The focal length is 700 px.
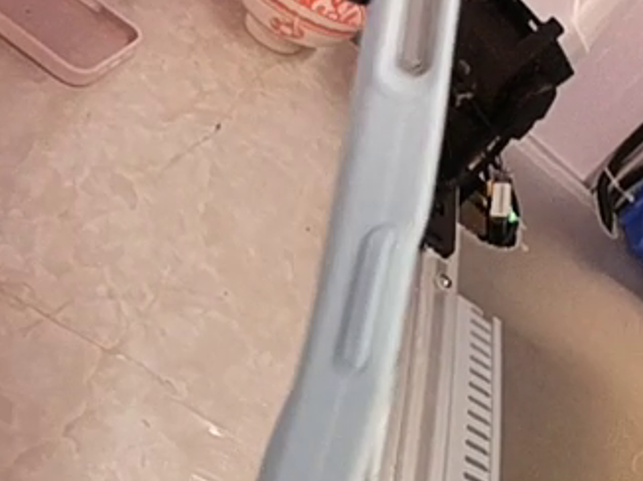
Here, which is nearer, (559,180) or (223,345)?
(223,345)

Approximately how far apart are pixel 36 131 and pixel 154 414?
161 millimetres

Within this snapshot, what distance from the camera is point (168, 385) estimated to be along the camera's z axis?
0.285 metres

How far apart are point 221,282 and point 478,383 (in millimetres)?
169

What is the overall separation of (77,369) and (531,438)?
276mm

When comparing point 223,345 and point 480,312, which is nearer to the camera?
point 223,345

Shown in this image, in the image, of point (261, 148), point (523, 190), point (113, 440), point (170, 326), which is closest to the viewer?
point (113, 440)

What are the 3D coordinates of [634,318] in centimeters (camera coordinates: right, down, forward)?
(29.4, 6.8, 60.9)

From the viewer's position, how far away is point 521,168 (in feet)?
2.153

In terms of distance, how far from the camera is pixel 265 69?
0.501 m

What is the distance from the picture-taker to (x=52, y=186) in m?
0.316

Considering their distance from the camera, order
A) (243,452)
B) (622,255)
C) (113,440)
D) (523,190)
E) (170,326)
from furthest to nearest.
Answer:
(622,255)
(523,190)
(170,326)
(243,452)
(113,440)

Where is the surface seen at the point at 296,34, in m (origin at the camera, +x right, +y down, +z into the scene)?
(-0.017, -0.150, 0.494)

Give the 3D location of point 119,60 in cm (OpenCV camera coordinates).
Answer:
(-12.0, -11.0, 40.1)

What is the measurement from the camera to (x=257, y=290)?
0.351 m

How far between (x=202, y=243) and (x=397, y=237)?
0.275 metres

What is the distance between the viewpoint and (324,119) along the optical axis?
50.0 centimetres

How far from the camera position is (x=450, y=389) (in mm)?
386

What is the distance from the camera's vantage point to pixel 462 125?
18.96 inches

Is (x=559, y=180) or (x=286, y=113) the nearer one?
(x=286, y=113)

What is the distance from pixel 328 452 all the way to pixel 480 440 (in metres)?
0.320

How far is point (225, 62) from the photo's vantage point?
47.7cm

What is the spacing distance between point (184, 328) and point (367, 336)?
240mm
